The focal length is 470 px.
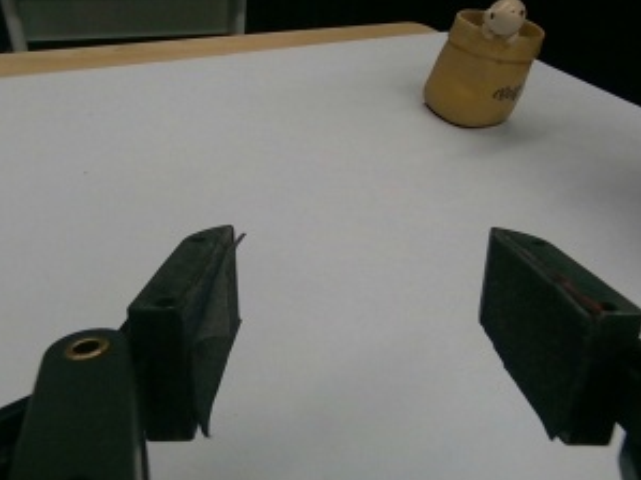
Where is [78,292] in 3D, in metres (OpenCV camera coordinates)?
(-0.110, 0.024, 0.209)

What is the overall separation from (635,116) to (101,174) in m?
0.525

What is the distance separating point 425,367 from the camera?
0.210m

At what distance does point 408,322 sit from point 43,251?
181 mm

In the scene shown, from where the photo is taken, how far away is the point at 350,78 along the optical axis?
1.489 ft

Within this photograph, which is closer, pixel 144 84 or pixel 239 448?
pixel 239 448

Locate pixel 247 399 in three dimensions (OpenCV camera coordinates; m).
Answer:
(-0.029, 0.063, 0.184)

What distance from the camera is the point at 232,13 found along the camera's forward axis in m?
1.717

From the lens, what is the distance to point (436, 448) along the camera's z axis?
0.182m

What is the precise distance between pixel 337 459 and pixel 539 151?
1.079 ft

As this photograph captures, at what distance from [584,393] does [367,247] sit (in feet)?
0.635

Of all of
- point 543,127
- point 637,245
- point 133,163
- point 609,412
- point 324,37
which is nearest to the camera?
point 609,412

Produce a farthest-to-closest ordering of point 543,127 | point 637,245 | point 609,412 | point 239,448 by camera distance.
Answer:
point 543,127 → point 637,245 → point 239,448 → point 609,412

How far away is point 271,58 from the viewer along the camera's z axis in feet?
1.510

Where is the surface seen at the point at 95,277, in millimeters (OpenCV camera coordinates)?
(-106, 18, 217)

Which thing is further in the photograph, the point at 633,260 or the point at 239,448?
the point at 633,260

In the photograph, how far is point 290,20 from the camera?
5.692 feet

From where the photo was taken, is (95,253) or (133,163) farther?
(133,163)

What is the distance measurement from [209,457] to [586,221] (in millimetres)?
290

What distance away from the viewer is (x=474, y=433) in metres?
0.189

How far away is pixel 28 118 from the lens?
30.9 centimetres

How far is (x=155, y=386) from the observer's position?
7.2cm

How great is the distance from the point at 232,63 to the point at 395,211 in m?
0.243
